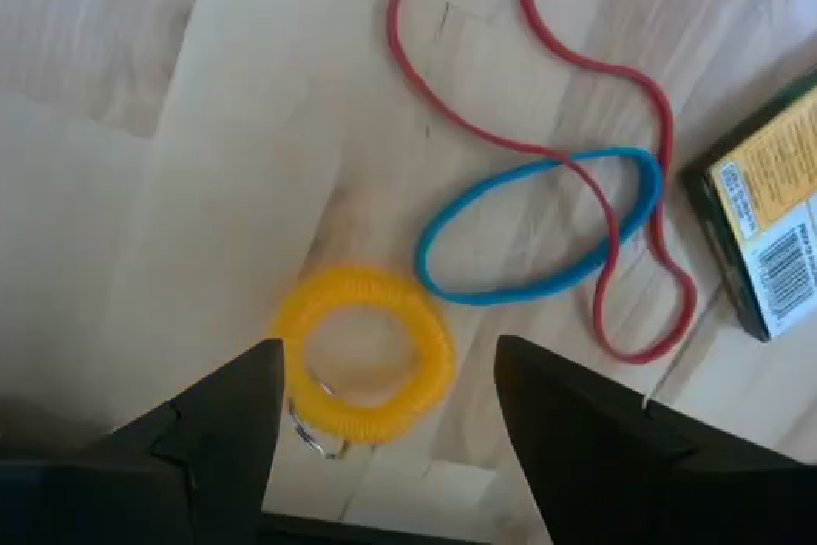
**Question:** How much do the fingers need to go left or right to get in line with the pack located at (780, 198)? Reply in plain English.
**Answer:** 112 millimetres to the right.

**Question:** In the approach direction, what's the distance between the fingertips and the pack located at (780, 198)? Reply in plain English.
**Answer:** Still 43 millimetres.

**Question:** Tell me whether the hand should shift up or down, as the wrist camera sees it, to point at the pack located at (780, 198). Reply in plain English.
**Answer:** Should be up.

